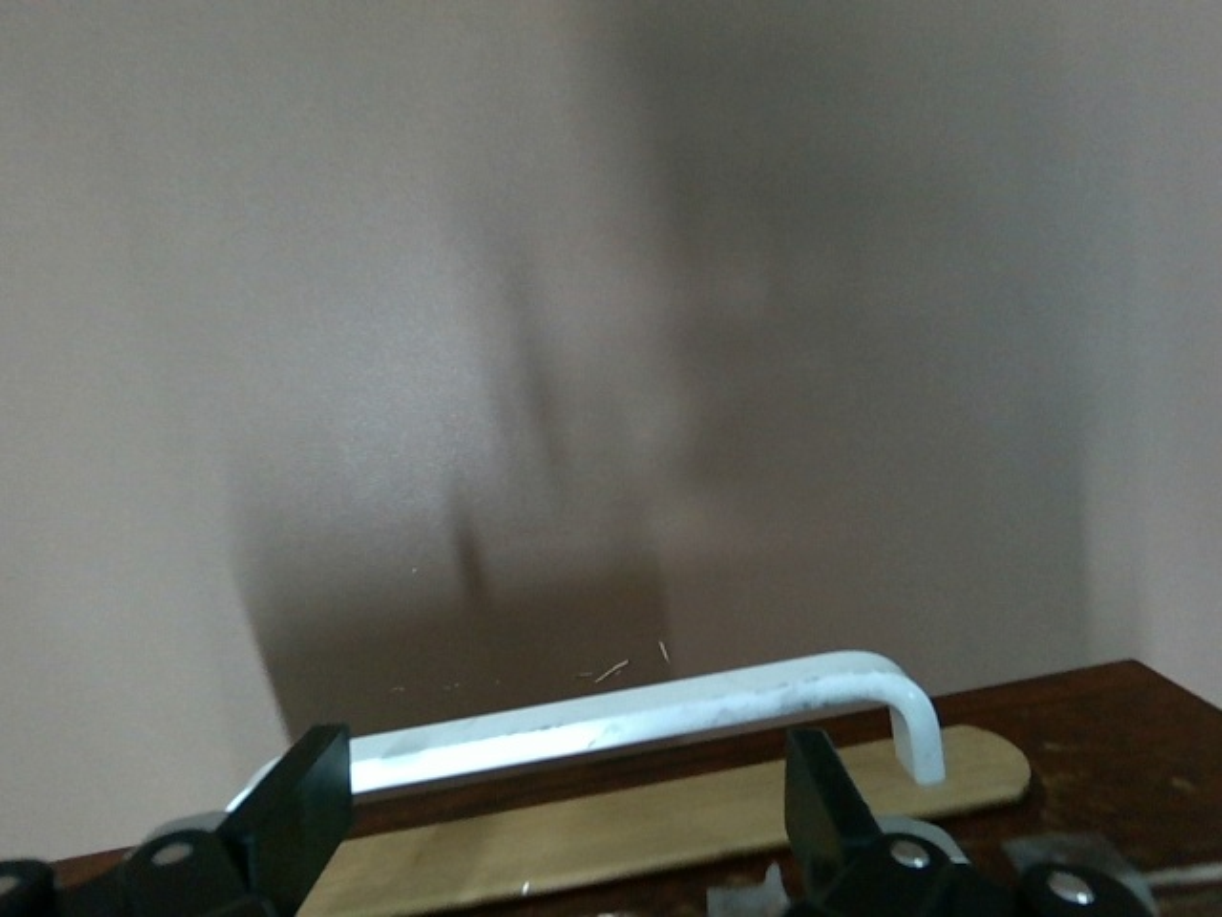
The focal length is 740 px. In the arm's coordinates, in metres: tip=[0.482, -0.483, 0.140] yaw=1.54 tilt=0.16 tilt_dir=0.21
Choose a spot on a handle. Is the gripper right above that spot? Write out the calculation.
Handle: pixel (631, 719)
Going straight down, the gripper lands at: (570, 741)
Error right in the picture ≈ 0.014 m
Error up in the picture ≈ 0.004 m
Picture right, in the arm's axes = (cos(yaw), sin(yaw)) = (cos(1.54), sin(1.54)) = (0.031, 1.000)
Picture up, in the arm's axes = (-sin(yaw), cos(yaw)) = (-1.000, 0.031)
Move = error right * picture right + error up * picture up = 0.014 * (0.031, 1.000) + 0.004 * (-1.000, 0.031) = (-0.004, 0.014) m
New position = tip + move = (0.482, -0.483) + (-0.004, 0.014) = (0.478, -0.469) m
Length of the move = sqrt((-0.004)^2 + 0.014^2) = 0.015 m
Lined up (within 0.02 m)? 0.015 < 0.02, so yes
